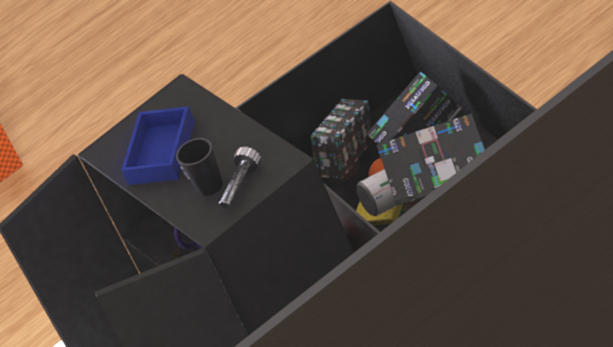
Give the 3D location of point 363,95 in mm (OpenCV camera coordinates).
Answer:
(120, -162, 5267)

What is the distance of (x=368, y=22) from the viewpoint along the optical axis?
5.179 metres

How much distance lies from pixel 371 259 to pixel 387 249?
0.106 ft

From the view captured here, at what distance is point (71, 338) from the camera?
490.2cm

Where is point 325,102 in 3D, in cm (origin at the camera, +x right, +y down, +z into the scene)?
(4.0, -14.7, 521.9)

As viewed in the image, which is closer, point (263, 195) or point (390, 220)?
point (263, 195)

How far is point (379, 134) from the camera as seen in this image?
502.7 centimetres

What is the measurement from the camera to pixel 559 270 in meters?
4.446

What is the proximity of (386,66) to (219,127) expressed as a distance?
67.4cm

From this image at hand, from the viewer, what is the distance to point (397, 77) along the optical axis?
5.294 metres

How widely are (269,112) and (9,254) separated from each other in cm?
172.7

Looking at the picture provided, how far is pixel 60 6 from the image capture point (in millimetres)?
7409

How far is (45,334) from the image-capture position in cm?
642.2

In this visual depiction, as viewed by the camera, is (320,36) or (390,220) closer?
(390,220)

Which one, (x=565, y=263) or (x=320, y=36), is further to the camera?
(x=320, y=36)

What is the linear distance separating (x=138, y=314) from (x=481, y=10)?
2.498 metres

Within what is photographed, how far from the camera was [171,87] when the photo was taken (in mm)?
4818
